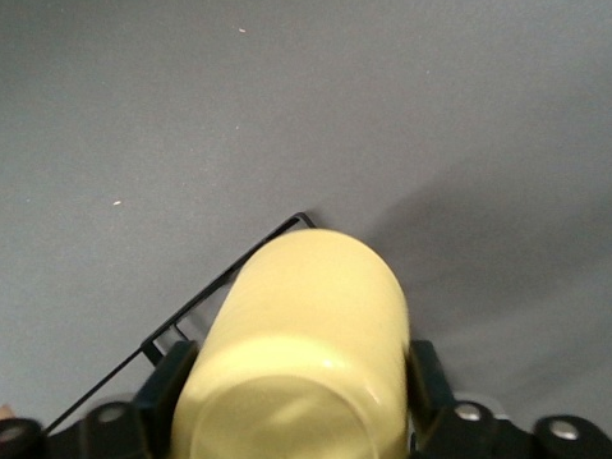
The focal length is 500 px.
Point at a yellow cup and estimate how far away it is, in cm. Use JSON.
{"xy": [298, 372], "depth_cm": 11.5}
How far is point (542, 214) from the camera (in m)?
0.272
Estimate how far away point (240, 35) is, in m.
0.284
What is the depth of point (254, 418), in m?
0.117
